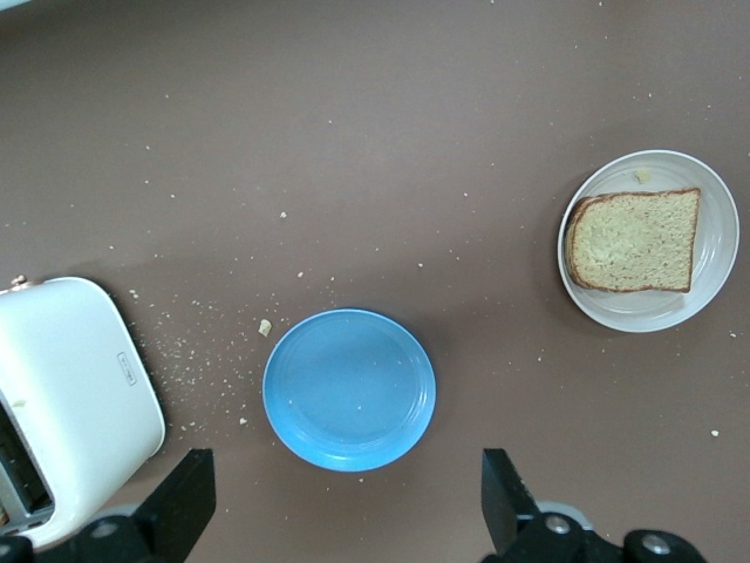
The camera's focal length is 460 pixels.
Question: With the gripper at the image centre, which of its sides is more likely to bump the white toaster, left or right?
Answer: left

Question: To set a sponge in the opposite half of the image from the white toaster, should the robot put it in the left or right half?
Answer: right

